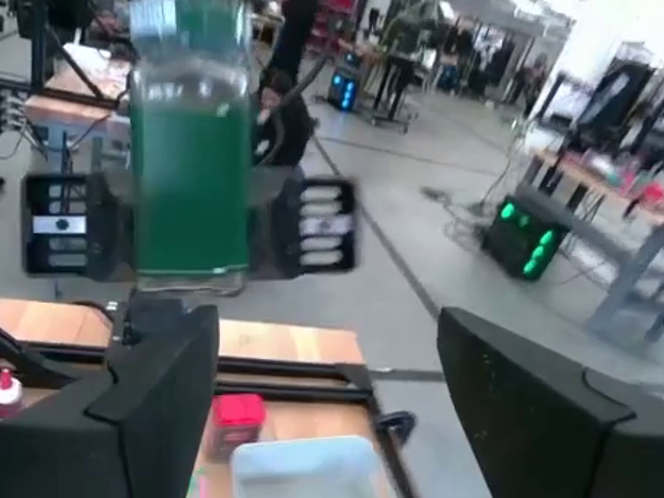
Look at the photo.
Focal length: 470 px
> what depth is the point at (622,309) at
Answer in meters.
around 3.412m
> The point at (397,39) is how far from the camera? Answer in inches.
around 241.7in
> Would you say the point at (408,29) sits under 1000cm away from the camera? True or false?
true
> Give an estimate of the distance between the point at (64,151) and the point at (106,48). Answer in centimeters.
around 90.9cm
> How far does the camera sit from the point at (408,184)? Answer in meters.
around 4.875m
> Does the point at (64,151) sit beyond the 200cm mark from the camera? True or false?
false
